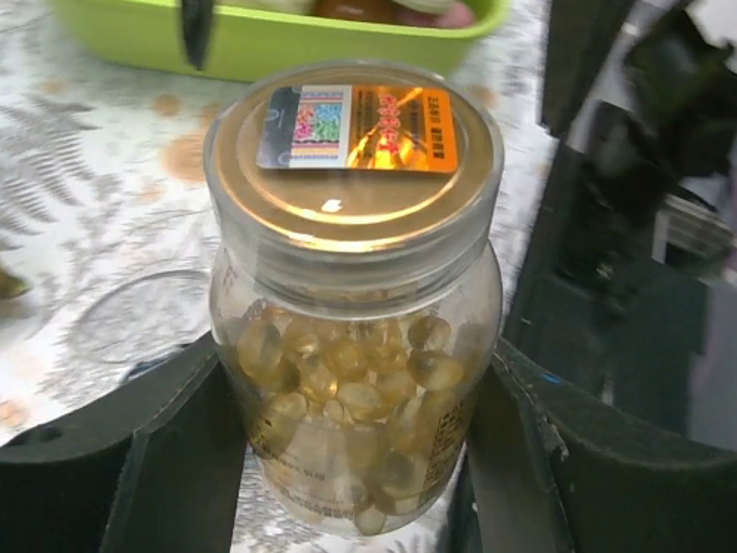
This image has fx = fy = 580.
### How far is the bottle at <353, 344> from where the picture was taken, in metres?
0.080

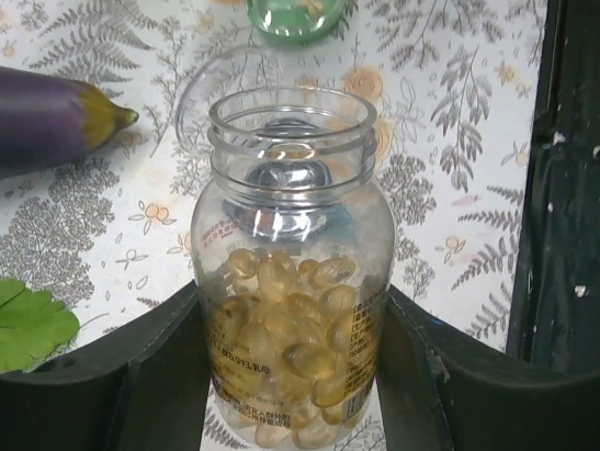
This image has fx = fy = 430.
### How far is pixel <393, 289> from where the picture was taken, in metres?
0.126

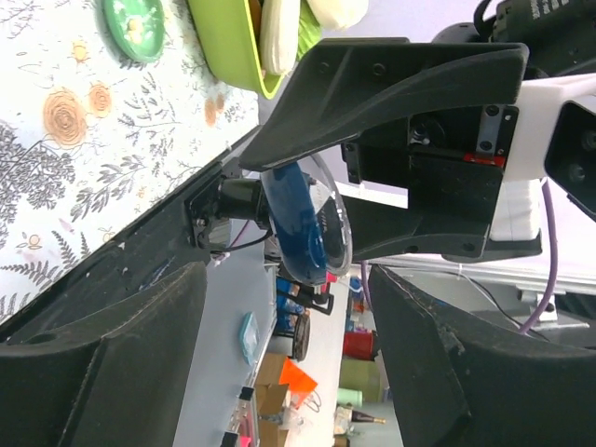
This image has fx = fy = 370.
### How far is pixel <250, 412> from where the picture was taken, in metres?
0.799

